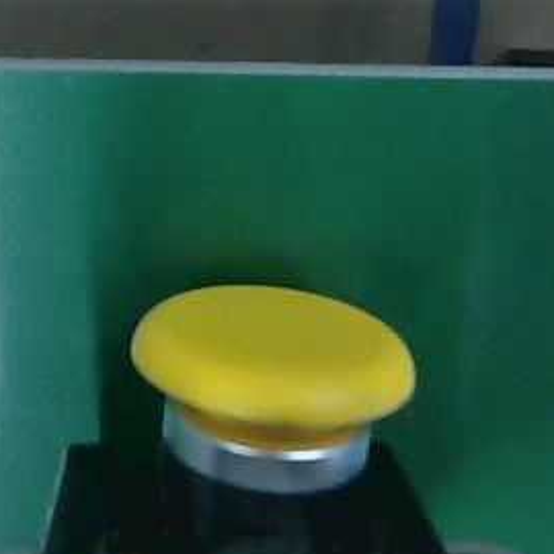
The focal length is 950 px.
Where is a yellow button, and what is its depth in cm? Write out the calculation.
Location: (271, 368)
Opposite edges: (138, 367), (413, 367)
Size in pixels = 413 - 138 = 275 px
Actual size ~ 4.0 cm
Depth = focal length * actual size / size in pixels = 950 * 4.0 / 275 = 13.8 cm
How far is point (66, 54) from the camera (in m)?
0.220
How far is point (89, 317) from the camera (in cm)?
15.6
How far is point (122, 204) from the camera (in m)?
0.153
